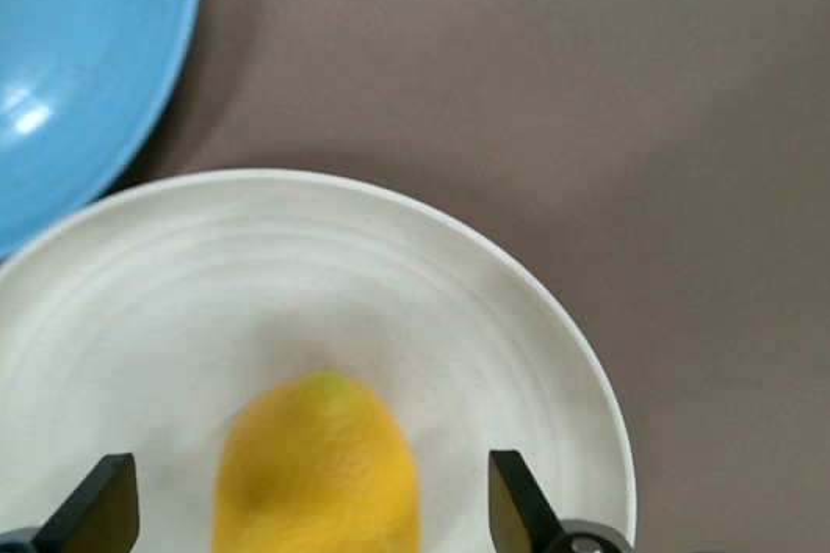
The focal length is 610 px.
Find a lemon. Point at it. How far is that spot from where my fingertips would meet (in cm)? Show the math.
Where the fingertips would meet: at (313, 462), depth ≈ 16.4 cm
Lemon: at (310, 517), depth ≈ 15.2 cm
Forward = object depth − fingertip depth = 15.2 − 16.4 = -1.2 cm
Right of the fingertips ≈ 0.0 cm
Down from the fingertips ≈ 1.0 cm
Distance = √(forward² + right² + down²) = √((-1.2)² + 0.0² + 1.0²) = 1.6 cm
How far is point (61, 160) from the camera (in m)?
0.178
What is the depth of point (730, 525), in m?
0.219
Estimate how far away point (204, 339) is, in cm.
19.3
